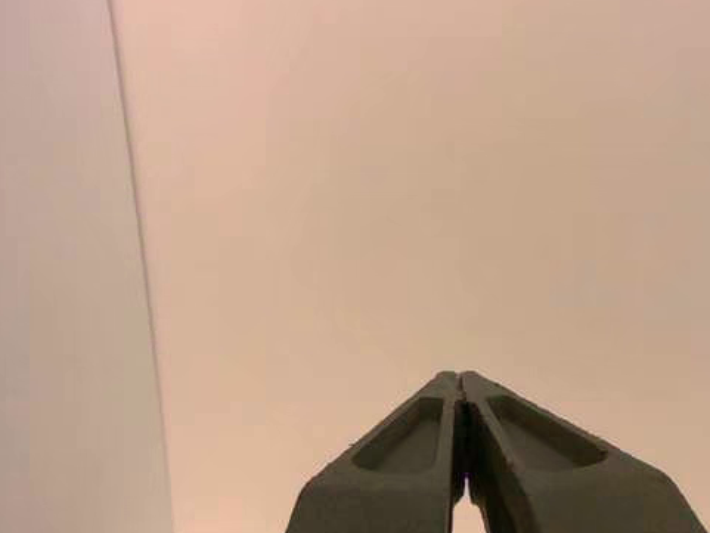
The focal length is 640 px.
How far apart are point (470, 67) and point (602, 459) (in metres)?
0.456

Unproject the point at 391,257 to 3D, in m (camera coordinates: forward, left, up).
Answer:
(0.551, -0.033, 0.007)

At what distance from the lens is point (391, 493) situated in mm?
81

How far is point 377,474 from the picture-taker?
8.7 centimetres

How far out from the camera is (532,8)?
485mm

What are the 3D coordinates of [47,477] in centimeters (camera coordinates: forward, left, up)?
(46.7, 21.5, -14.9)

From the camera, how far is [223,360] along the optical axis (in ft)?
1.976

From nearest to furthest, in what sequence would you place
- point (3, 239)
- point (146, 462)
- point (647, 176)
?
1. point (3, 239)
2. point (647, 176)
3. point (146, 462)

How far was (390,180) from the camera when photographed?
0.537 metres

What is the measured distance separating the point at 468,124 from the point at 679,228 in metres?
0.195

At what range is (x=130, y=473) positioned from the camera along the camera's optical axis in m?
0.566

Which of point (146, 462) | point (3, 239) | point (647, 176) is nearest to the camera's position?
point (3, 239)

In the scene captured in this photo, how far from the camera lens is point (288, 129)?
0.539 m

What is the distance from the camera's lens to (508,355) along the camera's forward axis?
0.556 meters

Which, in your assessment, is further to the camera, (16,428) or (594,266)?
(594,266)

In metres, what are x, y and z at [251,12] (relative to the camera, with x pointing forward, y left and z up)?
(0.518, 0.079, 0.200)

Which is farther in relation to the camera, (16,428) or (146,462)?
(146,462)

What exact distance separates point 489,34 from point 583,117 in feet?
0.323

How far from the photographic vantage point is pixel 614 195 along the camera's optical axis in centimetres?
50.8

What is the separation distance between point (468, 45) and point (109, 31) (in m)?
0.286

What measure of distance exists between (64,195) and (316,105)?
0.656ft

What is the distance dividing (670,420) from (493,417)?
52.9cm
